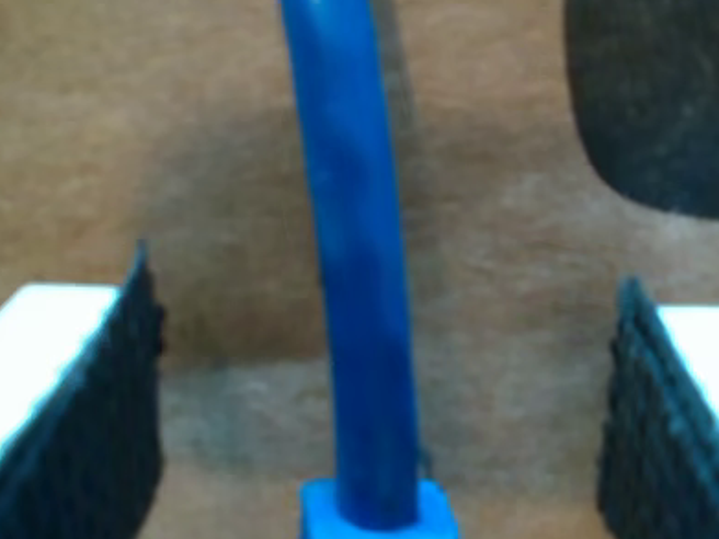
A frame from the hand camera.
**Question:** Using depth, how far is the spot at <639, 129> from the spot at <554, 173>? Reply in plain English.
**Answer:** Best guess: 0.009m.

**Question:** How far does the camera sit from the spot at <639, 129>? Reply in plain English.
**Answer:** 0.110m from the camera.

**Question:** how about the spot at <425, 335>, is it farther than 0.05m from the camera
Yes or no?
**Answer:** yes

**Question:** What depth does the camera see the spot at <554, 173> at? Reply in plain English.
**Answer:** That's 0.111m.

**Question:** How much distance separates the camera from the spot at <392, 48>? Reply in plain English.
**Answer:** Roughly 0.109m.

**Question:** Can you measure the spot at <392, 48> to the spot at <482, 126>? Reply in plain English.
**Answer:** About 0.011m apart.

